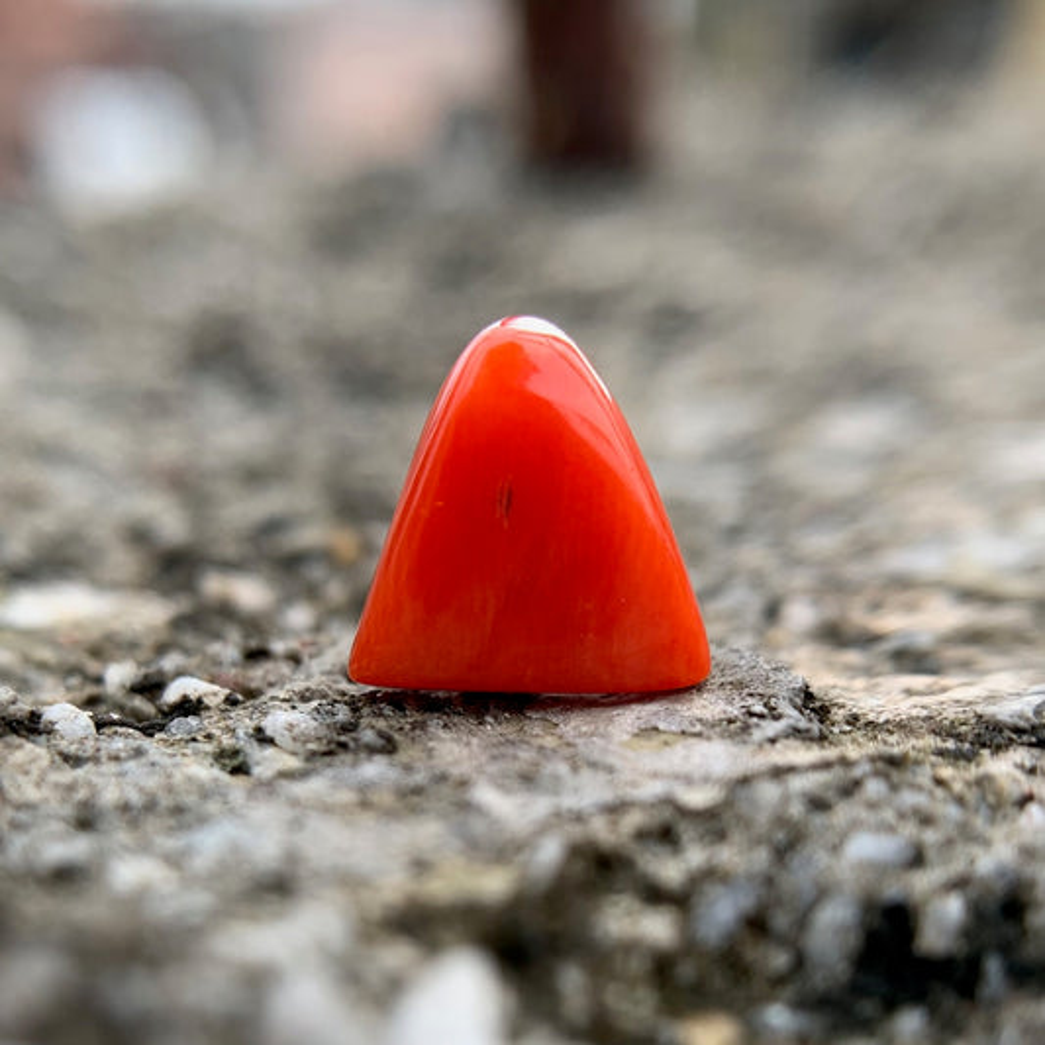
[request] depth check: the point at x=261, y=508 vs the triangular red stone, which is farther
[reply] point at x=261, y=508
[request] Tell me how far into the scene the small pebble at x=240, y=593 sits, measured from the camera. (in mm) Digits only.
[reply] 73
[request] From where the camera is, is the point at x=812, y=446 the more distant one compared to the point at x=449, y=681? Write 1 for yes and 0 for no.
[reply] 1
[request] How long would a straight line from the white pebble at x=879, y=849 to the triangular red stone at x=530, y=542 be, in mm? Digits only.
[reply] 14
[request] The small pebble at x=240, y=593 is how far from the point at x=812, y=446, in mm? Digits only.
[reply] 35
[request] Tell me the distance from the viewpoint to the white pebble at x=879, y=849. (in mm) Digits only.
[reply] 49
